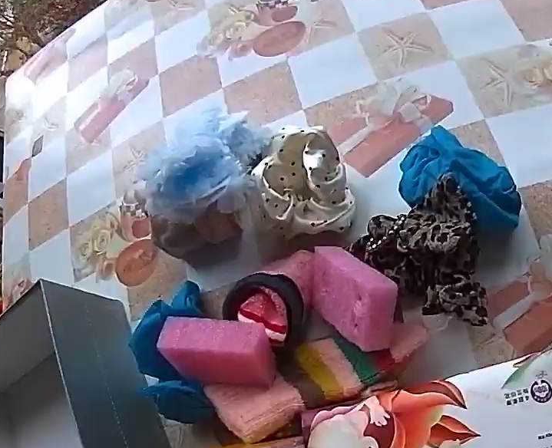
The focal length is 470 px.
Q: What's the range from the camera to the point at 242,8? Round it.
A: about 47 centimeters
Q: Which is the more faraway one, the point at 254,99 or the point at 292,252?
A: the point at 254,99
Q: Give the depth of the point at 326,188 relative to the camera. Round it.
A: about 32 centimeters
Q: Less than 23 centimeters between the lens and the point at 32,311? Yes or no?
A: no
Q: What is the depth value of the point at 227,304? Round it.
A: about 31 centimeters
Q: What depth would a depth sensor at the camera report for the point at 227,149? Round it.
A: about 33 centimeters
